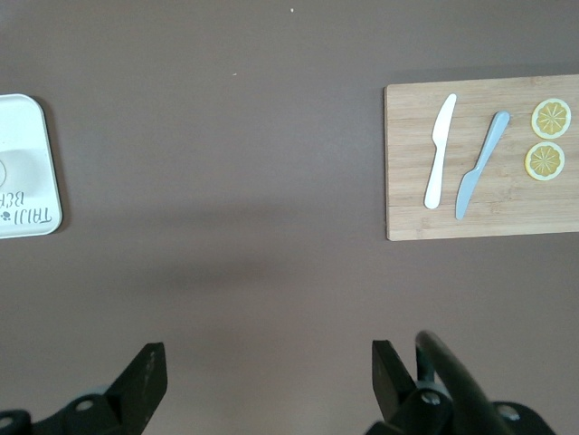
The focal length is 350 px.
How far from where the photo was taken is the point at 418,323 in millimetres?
589

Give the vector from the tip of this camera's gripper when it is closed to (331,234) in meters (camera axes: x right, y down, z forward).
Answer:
(0.075, -0.035, 0.405)

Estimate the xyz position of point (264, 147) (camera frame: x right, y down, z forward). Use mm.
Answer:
(-43, -112, 550)

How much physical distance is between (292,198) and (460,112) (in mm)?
287

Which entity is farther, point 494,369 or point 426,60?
point 494,369

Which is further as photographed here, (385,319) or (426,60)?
(385,319)

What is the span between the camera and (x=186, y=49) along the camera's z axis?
0.53m

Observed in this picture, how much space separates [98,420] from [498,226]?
60.0cm

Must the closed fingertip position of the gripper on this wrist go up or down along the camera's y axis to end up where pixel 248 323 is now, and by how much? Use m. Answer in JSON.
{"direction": "down", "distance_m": 0.116}

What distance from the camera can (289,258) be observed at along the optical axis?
576 millimetres

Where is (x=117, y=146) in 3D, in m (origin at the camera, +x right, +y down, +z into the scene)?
(-0.278, -0.115, 0.553)

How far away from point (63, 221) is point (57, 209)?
2.1 centimetres

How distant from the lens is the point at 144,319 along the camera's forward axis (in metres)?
0.59

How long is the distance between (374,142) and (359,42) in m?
0.15

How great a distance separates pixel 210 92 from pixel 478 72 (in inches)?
16.21

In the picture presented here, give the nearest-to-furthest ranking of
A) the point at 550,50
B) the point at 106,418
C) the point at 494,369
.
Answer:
the point at 106,418 < the point at 550,50 < the point at 494,369

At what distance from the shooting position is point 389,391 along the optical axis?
0.397 feet

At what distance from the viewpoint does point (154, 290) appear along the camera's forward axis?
0.59 m

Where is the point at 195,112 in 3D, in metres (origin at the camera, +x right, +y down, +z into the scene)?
(-0.149, -0.165, 0.544)

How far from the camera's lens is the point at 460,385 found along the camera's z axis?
0.332 ft

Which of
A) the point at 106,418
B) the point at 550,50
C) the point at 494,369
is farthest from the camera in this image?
the point at 494,369

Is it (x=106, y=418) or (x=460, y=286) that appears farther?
(x=460, y=286)

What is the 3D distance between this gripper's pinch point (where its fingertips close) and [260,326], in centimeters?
44.9

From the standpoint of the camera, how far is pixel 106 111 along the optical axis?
54.6cm

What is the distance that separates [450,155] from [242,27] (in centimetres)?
37.1

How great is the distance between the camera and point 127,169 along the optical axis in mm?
559

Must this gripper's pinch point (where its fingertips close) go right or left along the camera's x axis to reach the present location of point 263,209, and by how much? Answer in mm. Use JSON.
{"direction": "left", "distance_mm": 34}
